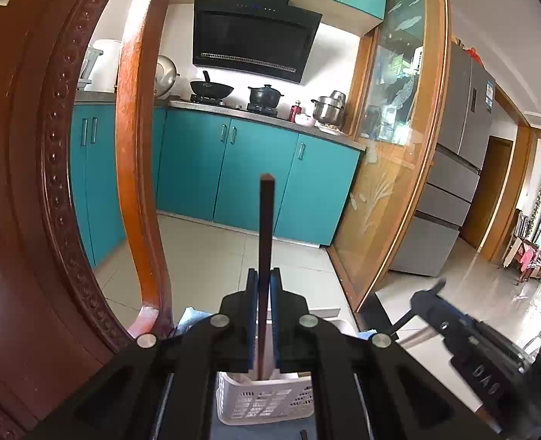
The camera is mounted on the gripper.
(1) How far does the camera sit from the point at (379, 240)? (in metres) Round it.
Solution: 1.1 m.
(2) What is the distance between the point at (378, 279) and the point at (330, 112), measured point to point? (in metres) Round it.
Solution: 1.3 m.
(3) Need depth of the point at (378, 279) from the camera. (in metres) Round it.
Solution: 1.0 m.
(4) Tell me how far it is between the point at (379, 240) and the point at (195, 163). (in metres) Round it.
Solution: 1.2 m.
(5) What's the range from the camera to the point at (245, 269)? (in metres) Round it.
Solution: 1.3 m.
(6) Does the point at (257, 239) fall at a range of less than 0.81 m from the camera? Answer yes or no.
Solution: No.
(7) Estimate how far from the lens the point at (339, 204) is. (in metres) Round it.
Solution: 1.6 m.
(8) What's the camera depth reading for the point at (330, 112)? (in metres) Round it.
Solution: 1.6 m.
